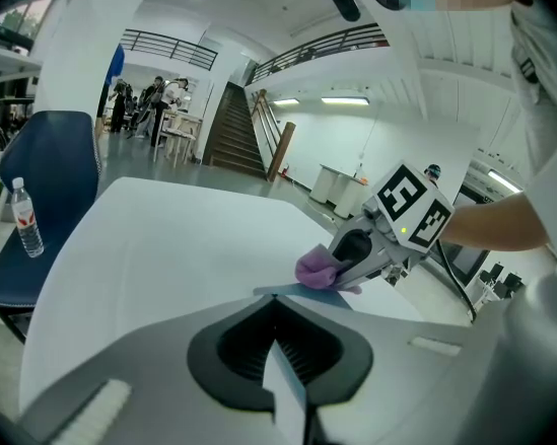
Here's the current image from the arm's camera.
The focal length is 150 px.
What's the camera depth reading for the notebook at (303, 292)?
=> 0.22 m.
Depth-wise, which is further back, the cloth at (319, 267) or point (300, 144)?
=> Point (300, 144).
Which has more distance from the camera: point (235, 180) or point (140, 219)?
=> Point (235, 180).
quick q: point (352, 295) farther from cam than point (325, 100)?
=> No.
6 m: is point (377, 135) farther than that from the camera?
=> No.
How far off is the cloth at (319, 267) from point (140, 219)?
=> 0.31 m.
